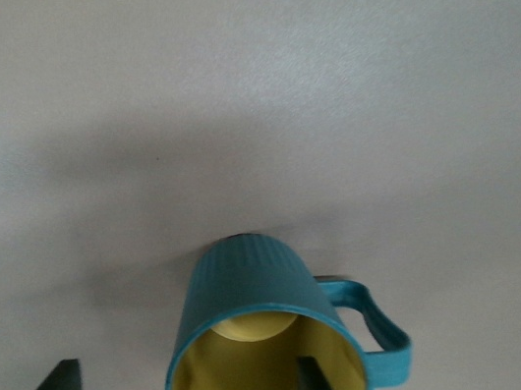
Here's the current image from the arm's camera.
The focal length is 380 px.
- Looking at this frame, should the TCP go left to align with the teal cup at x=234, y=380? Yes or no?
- No
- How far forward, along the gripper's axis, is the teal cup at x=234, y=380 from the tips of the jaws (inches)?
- Something like 1.8 inches.
